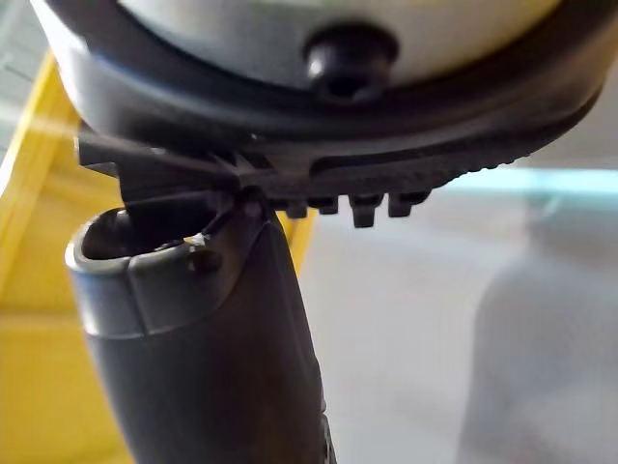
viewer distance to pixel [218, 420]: 64 millimeters.
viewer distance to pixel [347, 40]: 50 millimeters.
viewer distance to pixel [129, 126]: 62 millimeters.
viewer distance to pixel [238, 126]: 60 millimeters.
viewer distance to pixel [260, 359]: 65 millimeters.
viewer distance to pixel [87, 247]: 63 millimeters.
